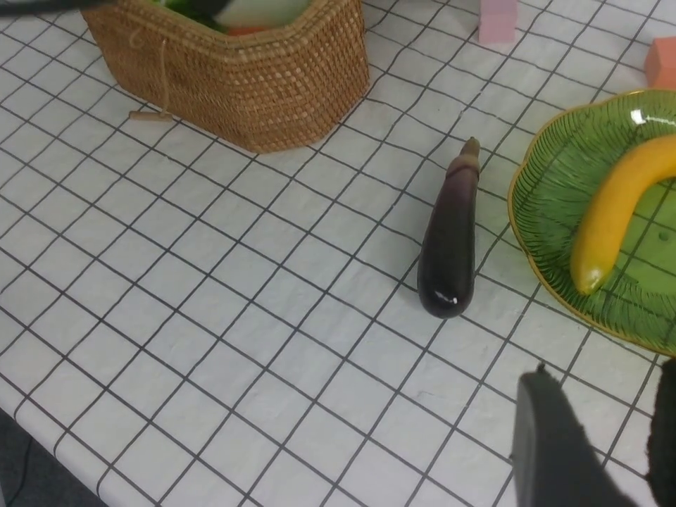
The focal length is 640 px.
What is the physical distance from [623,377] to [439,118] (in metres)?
0.292

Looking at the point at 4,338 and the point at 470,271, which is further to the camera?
the point at 4,338

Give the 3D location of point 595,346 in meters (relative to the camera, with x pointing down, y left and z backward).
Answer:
(0.069, -0.191, -0.470)

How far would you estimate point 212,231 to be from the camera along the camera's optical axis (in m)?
0.577

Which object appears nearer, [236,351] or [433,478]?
[433,478]

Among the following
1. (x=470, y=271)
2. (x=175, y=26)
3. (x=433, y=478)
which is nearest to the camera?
(x=433, y=478)

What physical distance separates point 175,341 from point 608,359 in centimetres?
33.4

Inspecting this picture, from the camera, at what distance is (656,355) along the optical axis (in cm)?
46.0

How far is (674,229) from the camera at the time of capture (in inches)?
20.36

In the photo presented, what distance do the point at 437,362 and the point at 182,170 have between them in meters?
0.312

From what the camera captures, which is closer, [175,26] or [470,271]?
[470,271]

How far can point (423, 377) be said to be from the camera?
475mm

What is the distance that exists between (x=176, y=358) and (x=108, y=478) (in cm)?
9.9

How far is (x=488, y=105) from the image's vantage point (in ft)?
2.022

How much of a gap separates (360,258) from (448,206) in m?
0.085

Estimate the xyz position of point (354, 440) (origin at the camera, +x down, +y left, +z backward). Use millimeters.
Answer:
(134, -12, -456)

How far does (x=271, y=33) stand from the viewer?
515 millimetres

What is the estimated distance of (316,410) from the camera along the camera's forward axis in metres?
0.473

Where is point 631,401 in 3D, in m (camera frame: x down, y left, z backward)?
(0.104, -0.207, -0.445)

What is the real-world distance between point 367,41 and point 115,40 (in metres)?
0.253

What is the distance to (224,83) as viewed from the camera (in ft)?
1.773

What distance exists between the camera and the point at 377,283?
52.4cm

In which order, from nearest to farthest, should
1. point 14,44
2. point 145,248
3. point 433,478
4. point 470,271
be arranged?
1. point 433,478
2. point 470,271
3. point 145,248
4. point 14,44
